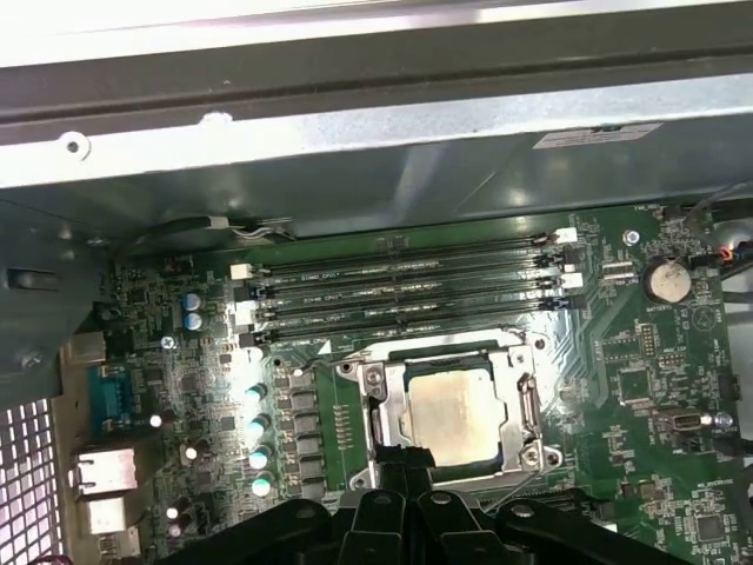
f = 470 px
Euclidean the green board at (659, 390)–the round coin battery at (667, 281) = 5.4 cm
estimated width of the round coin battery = 2.3 cm
